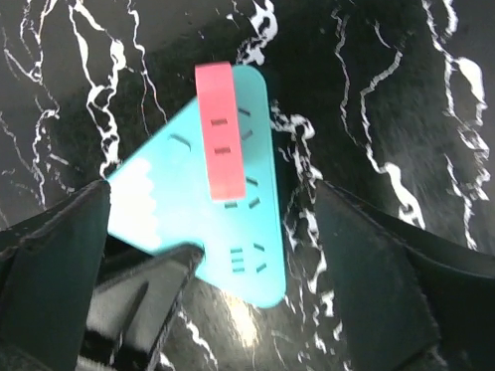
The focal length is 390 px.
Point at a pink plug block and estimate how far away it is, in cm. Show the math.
Location: (215, 79)
Opposite edges: (212, 64), (229, 199)
Size in pixels = √((229 − 212)² + (199 − 64)²) = 136 px
Actual size ≈ 6.1 cm
Depth = focal length × actual size / size in pixels = 390 × 6.1 / 136 = 17.5 cm
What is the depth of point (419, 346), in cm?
7.1
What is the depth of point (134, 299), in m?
0.229
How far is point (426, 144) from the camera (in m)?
0.235
